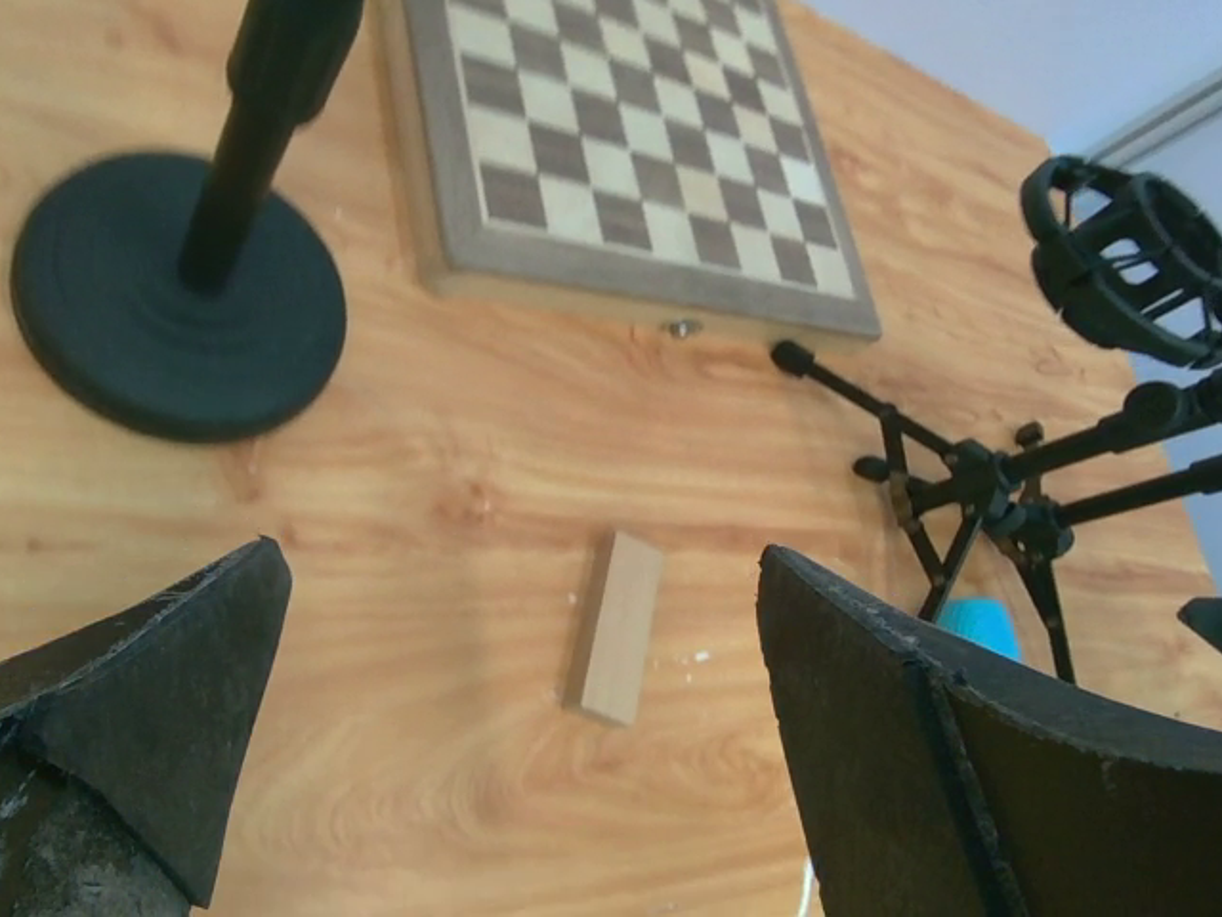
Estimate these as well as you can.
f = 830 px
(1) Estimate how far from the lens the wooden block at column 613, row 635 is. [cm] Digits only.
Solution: 33
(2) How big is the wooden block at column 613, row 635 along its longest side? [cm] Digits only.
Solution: 8
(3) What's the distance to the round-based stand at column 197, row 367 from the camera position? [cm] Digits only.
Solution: 27
